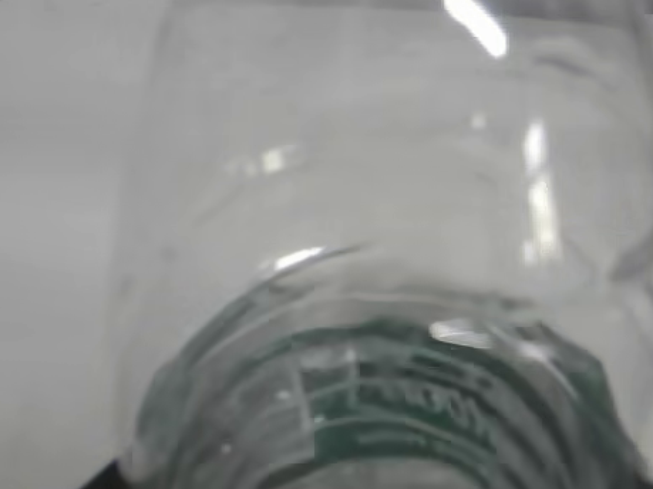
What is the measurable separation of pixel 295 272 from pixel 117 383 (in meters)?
0.080

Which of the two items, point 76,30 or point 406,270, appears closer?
point 406,270

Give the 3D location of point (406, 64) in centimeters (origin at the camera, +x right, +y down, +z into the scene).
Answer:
(5.4, -12.3, 47.3)

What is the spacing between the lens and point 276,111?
41.3cm

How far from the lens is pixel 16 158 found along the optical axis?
371 millimetres

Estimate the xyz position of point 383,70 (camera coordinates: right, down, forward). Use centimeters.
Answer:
(3.8, -11.6, 46.4)

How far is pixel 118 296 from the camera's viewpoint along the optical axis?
275 mm

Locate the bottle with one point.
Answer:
[389,343]

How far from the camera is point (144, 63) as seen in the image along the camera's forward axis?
504 millimetres

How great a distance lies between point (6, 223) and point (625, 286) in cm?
26.1

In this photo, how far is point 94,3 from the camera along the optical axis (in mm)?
643

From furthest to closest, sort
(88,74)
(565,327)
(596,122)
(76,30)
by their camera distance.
(76,30)
(88,74)
(596,122)
(565,327)

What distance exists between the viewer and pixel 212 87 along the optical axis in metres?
0.447

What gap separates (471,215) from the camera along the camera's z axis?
1.033 ft

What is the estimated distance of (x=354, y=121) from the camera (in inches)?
15.88

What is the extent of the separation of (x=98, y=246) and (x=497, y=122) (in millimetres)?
232

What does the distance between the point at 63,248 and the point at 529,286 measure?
19.2 centimetres

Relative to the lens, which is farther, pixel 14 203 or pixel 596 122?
pixel 596 122
